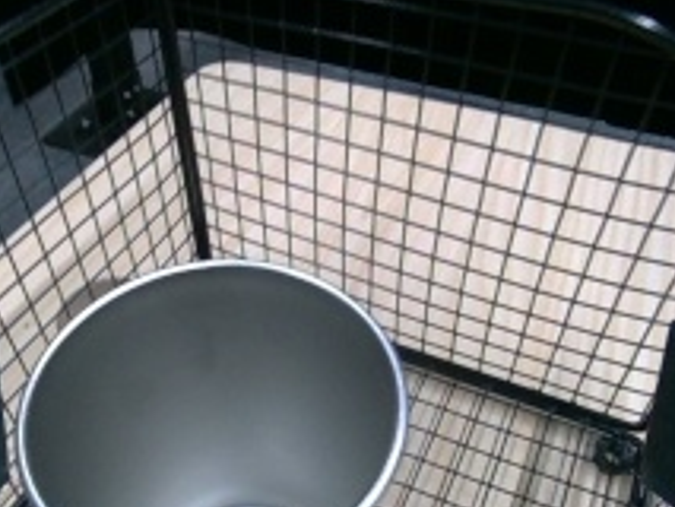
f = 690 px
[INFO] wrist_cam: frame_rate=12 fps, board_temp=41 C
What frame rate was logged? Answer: The logged frame rate was 12 fps.
depth from camera for the point at (416,470)
Give it in millimetres. No need to be exact. Number only. Answer: 270
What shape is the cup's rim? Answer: Round
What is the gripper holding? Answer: Nothing that can be seen
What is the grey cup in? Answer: Basket
